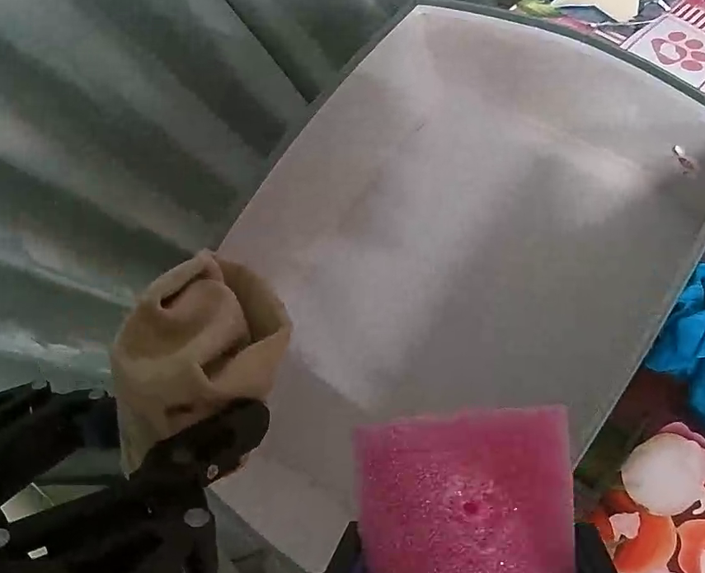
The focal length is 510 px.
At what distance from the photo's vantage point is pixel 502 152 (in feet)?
1.04

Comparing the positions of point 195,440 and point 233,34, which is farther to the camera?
point 233,34

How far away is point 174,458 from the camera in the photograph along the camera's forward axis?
139mm

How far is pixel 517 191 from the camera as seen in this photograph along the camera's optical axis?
12.03 inches

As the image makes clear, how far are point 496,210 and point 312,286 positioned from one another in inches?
5.04

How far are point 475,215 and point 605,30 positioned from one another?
0.20 meters

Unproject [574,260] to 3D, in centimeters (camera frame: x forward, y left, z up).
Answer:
(27.8, -12.8, 1.9)

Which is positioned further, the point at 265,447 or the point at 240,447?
the point at 265,447

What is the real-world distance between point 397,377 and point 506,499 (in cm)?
20.6

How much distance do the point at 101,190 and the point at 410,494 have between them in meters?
0.68

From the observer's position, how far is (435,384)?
0.29 meters

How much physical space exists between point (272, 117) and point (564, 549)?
78.7cm

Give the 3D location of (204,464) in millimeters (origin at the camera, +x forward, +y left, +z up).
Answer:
(143, 47, -51)

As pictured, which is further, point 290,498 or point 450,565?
point 290,498

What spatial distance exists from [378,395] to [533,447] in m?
0.21

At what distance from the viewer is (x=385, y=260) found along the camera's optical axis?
325 mm

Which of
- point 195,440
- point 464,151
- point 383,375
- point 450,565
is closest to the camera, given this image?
point 450,565

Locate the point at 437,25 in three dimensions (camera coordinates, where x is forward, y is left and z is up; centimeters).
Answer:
(27.8, -4.1, 16.0)

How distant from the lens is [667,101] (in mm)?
210

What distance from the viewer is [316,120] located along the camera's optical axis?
0.27 metres

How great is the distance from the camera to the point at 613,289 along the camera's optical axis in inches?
10.36

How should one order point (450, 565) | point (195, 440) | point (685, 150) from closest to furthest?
point (450, 565) < point (195, 440) < point (685, 150)

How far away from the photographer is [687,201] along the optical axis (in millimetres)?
253
